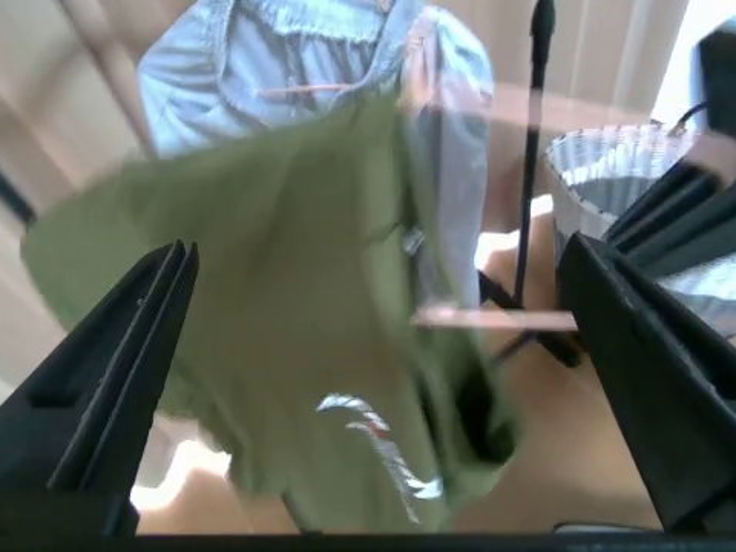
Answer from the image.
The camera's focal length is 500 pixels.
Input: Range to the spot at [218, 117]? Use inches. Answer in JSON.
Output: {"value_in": 23.8}
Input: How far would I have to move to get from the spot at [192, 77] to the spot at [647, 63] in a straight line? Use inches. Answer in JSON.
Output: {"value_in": 49.9}
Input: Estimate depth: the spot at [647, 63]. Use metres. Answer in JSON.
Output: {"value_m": 1.366}
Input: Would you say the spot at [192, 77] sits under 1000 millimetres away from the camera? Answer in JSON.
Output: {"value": true}
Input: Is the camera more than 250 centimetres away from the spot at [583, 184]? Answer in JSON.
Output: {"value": false}
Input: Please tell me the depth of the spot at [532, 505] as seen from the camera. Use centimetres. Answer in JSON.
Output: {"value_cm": 108.7}
